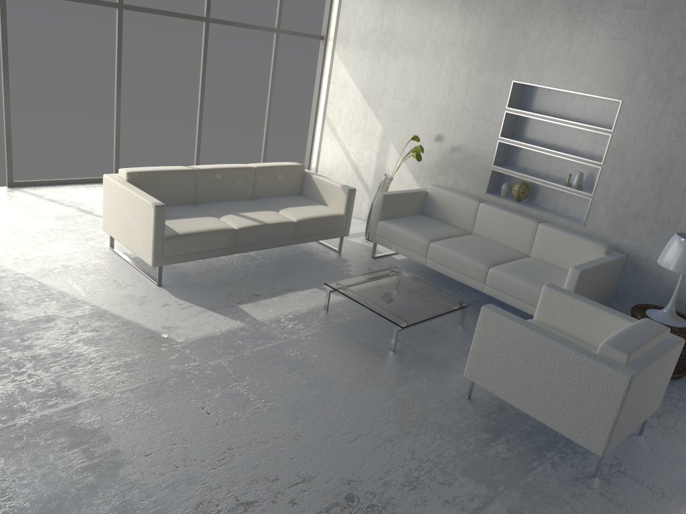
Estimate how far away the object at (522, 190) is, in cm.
517.8
